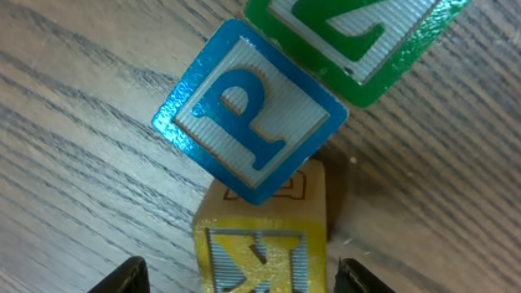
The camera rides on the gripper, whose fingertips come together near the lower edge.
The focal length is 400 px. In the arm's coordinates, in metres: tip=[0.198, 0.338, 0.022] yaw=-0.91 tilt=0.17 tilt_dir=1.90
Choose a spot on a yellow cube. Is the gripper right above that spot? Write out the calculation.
Yellow cube: at (261, 241)
Spot straight below the gripper: (238, 280)
Error right in the picture: about 0.006 m
Error up in the picture: about 0.012 m
Picture right, in the arm's axes = (cos(yaw), sin(yaw)) = (cos(-0.91), sin(-0.91)) = (0.614, -0.790)
Picture up, in the arm's axes = (-sin(yaw), cos(yaw)) = (0.790, 0.614)
Move = error right * picture right + error up * picture up = 0.006 * (0.614, -0.790) + 0.012 * (0.790, 0.614) = (0.013, 0.003) m
Target = tip + move = (0.198, 0.338) + (0.013, 0.003) = (0.211, 0.341) m
Distance to move = sqrt(0.013^2 + 0.003^2) = 0.013 m
Lined up (within 0.02 m)? 0.013 < 0.02, so yes
